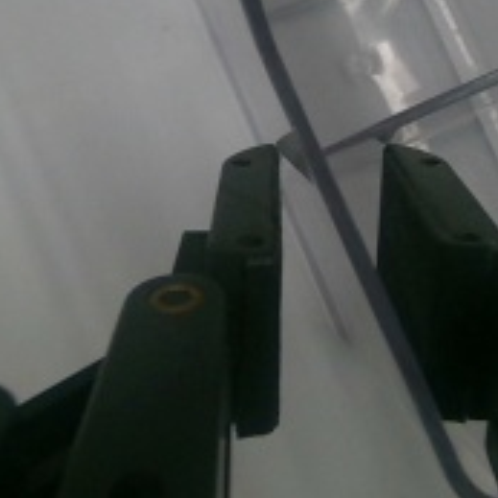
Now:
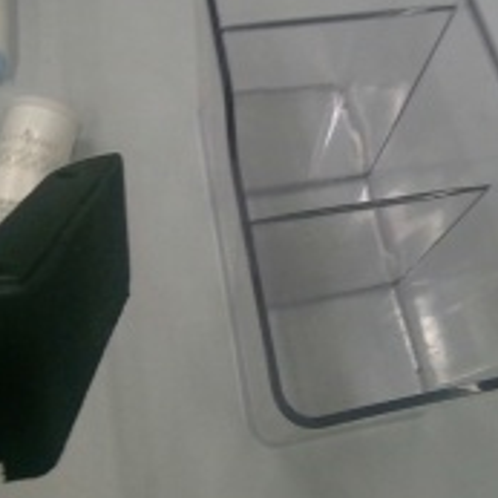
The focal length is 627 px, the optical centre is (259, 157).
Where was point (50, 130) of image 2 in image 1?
out of view
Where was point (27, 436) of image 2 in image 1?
on the gripper
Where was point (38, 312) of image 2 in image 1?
on the gripper
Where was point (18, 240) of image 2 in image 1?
on the gripper
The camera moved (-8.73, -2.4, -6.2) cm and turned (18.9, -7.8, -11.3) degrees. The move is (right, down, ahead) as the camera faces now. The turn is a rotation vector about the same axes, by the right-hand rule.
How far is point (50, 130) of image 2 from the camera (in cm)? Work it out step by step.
Match in image 1: out of view, so can't triangulate
Depth: about 20.5 cm
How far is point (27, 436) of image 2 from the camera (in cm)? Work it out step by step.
Match in image 1: it moves with the camera, so can't triangulate
Depth: about 6.9 cm
